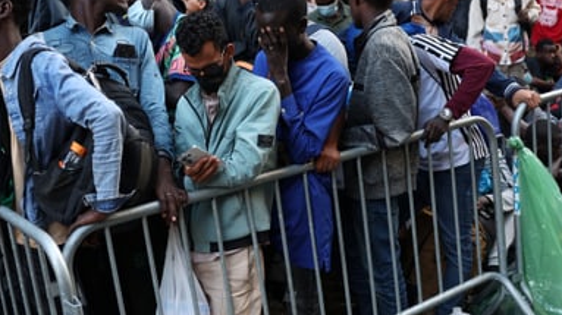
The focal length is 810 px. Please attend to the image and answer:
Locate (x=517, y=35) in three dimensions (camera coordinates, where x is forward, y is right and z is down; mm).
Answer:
(7623, 2191, -1129)

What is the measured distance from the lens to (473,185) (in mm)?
4429

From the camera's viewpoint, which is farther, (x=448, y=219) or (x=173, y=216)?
(x=448, y=219)

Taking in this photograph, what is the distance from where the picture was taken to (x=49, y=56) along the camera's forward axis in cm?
316

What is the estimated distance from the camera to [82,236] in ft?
9.85

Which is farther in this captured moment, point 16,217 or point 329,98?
point 329,98

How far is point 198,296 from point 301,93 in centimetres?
105

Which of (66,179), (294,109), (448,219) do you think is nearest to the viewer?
(66,179)

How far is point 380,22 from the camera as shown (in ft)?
13.4

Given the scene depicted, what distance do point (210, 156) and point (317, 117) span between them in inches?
24.7

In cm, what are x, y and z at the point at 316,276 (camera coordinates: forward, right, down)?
(379, 17, 56)

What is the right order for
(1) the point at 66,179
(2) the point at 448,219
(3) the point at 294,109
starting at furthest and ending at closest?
1. (2) the point at 448,219
2. (3) the point at 294,109
3. (1) the point at 66,179

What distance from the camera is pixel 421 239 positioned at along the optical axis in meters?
4.70

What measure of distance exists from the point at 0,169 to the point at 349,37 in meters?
2.09

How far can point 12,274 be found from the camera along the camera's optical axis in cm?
360

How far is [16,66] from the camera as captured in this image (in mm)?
3197

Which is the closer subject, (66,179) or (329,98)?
(66,179)

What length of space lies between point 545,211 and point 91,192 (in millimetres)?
2626

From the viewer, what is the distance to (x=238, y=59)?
485 centimetres

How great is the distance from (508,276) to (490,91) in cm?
126

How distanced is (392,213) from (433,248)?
61 cm

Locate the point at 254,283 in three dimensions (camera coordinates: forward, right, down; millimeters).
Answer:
(3588, -118, 564)

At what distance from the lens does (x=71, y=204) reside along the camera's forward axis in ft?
10.1
